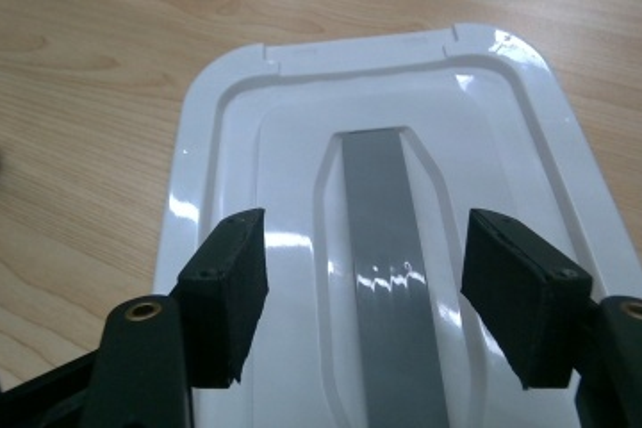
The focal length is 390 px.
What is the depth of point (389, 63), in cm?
18.0
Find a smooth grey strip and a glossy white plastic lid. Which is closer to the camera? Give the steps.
Smooth grey strip: at (395, 309), depth ≈ 13.3 cm
Glossy white plastic lid: at (453, 84), depth ≈ 17.7 cm
Compare the depths: 13.3 < 17.7
Answer: smooth grey strip
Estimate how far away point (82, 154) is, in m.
0.182
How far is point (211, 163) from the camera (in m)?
0.164
